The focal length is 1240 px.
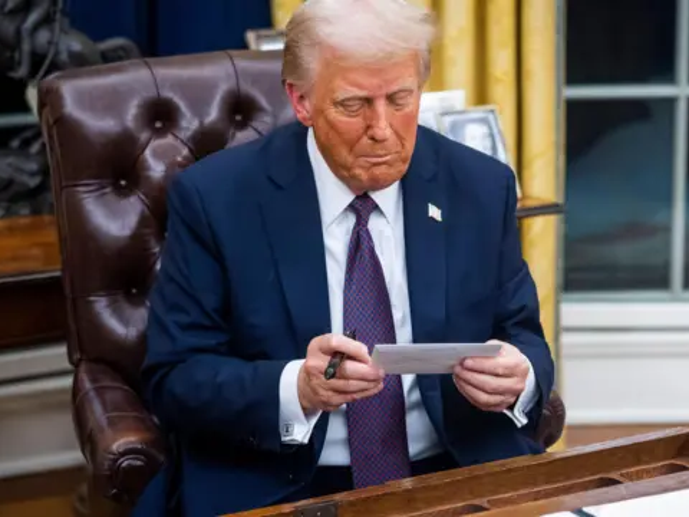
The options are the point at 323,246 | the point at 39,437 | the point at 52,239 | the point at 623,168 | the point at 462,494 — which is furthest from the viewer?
the point at 623,168

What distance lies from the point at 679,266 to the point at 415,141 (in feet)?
6.50

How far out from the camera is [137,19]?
10.1ft

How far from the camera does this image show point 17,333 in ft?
8.15

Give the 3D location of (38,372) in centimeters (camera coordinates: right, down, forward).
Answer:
(-80, 30, 326)

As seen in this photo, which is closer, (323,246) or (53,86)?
(323,246)

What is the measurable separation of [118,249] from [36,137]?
1.02 metres

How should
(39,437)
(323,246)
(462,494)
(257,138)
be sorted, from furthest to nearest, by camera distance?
(39,437) → (257,138) → (323,246) → (462,494)

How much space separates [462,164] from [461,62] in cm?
120

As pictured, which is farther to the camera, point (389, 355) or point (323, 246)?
point (323, 246)

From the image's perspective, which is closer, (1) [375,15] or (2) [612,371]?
(1) [375,15]

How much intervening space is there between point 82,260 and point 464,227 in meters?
0.73

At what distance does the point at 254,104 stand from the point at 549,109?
1.07 metres

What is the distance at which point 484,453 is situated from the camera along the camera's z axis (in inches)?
73.8

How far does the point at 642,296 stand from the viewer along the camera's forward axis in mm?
3719

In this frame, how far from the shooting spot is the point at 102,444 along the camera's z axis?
193 centimetres

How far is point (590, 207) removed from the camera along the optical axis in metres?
3.97

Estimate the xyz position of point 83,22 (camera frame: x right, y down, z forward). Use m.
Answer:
(-0.64, -0.58, 3.06)

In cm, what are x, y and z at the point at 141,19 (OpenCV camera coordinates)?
(-50, -59, 308)

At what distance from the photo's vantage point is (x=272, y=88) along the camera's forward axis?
240 centimetres

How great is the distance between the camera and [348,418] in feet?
6.01

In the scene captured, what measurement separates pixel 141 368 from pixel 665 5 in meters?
2.43

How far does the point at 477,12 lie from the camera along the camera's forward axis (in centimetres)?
319
